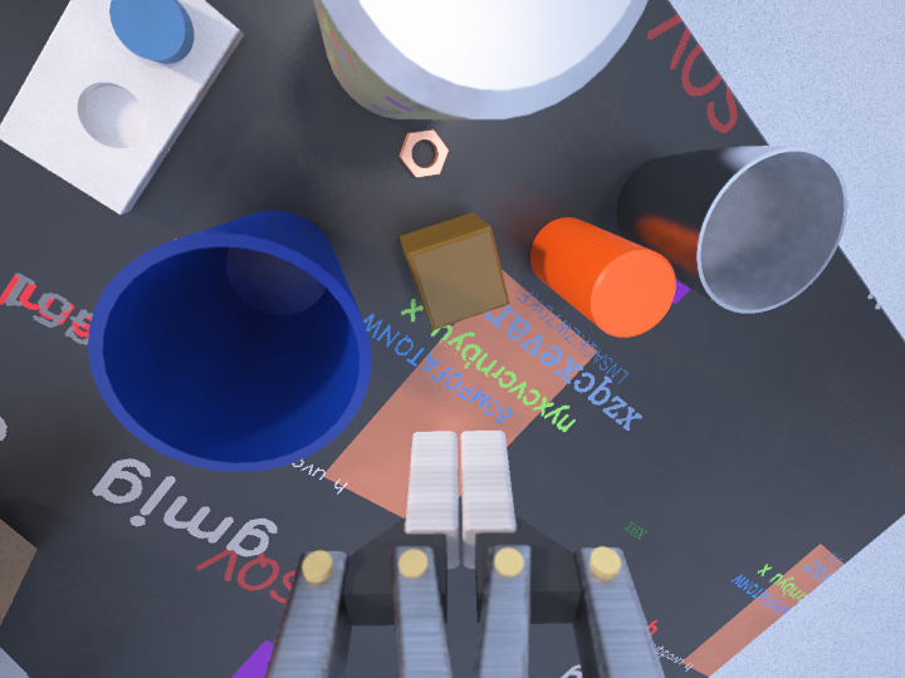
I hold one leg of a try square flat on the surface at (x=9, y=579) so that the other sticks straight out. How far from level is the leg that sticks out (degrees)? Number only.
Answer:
0
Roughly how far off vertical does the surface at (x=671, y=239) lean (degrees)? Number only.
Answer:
3
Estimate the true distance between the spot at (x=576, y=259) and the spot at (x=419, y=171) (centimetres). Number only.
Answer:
7.0
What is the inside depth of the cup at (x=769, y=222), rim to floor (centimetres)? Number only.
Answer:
6.2
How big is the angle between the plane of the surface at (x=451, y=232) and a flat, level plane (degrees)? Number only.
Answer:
89
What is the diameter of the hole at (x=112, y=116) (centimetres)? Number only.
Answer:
2.1
